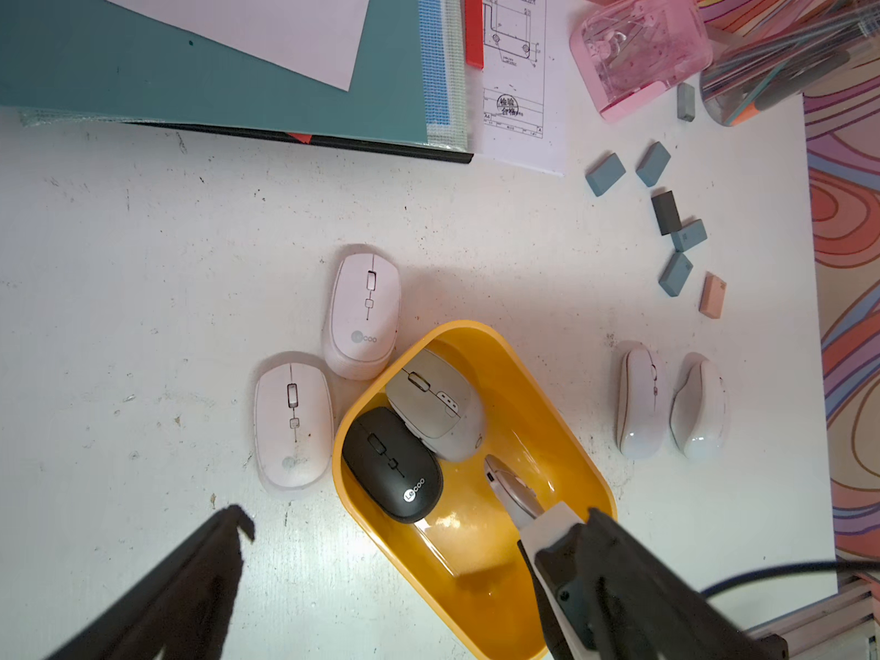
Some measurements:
Is the black mouse at x=394, y=466 positioned less than 3 inches from the arm's fingertips? Write 1 for yes and 0 for no.
0
does the storage box at x=456, y=555 fall within 4.7 inches of gripper tips
Write 1 for yes and 0 for no.
0
